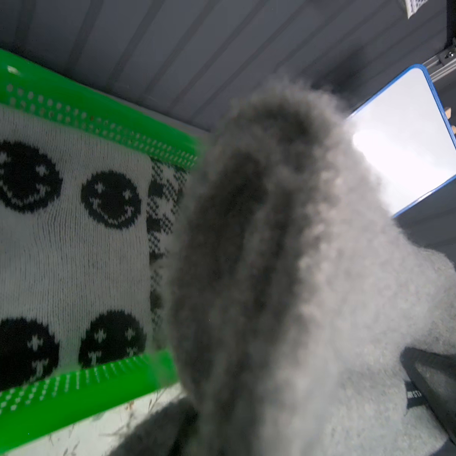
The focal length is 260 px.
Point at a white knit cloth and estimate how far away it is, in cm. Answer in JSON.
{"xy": [43, 295], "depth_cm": 20.9}
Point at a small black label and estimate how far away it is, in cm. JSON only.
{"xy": [416, 399], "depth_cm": 22.4}
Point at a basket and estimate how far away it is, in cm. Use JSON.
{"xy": [74, 393], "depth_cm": 17.4}
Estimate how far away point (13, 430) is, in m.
0.146
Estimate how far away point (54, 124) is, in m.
0.243
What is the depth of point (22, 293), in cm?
19.6
